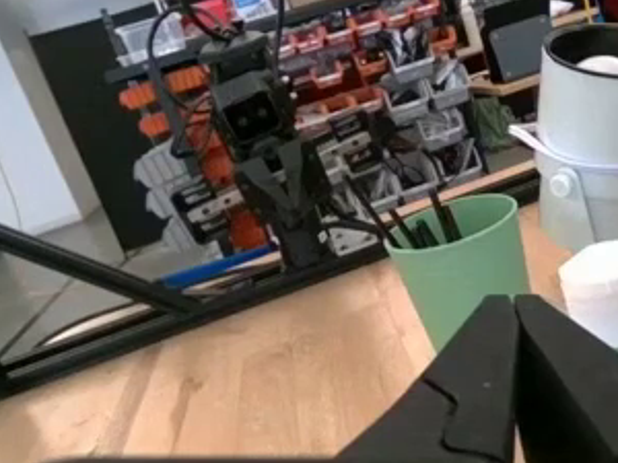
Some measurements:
**Question:** Work out whether the spot at pixel (182, 330) or the spot at pixel (252, 426) is the more distant one.
**Answer:** the spot at pixel (182, 330)

**Question:** What's the distance to the spot at pixel (186, 143) from the camera position? (Unit: centimeters) Round it.
**Answer:** 257 cm

**Question:** Could you estimate how far the spot at pixel (546, 175) is from the camera? (Unit: centimeters) Round it.
**Answer:** 47 cm

